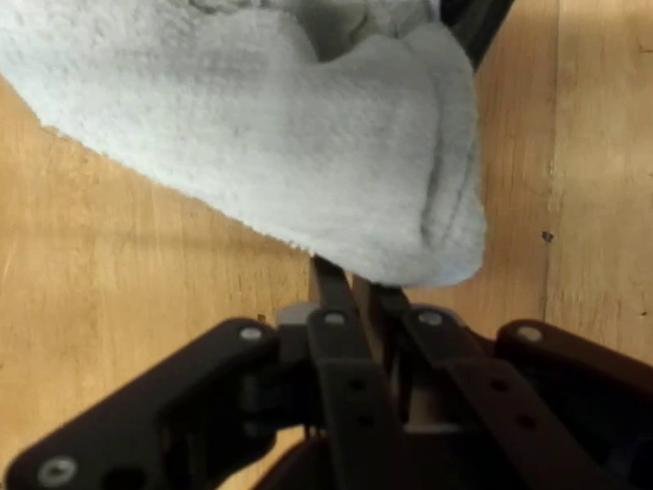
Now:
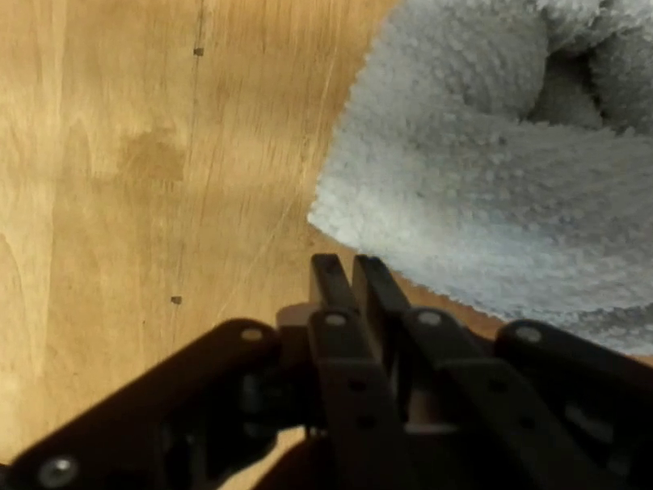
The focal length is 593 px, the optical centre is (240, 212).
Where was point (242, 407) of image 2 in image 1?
on the gripper
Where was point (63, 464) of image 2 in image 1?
on the gripper
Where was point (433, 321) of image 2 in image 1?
on the gripper
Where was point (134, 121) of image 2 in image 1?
out of view
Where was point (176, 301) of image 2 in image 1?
out of view
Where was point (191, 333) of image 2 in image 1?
out of view
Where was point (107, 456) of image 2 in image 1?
on the gripper
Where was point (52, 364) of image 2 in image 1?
out of view
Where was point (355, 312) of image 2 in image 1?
on the gripper
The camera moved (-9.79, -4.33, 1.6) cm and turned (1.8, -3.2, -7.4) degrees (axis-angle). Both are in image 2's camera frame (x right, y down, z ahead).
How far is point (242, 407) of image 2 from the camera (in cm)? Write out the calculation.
In image 1: it moves with the camera, so can't triangulate
Depth by eye ≈ 11.9 cm
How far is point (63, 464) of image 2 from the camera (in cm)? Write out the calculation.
In image 1: it moves with the camera, so can't triangulate
Depth by eye ≈ 8.5 cm
